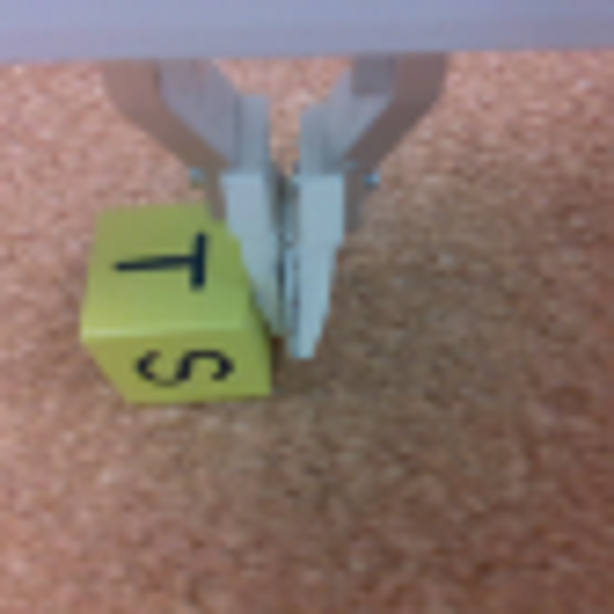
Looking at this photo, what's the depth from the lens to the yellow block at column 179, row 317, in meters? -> 0.228 m, roughly.
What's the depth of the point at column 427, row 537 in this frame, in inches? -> 6.7 in, roughly.
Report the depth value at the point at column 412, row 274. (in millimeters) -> That's 202 mm.
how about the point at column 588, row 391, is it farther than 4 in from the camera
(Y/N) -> Y
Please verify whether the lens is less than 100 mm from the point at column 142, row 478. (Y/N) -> N
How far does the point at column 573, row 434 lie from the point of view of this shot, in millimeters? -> 178 mm, roughly.
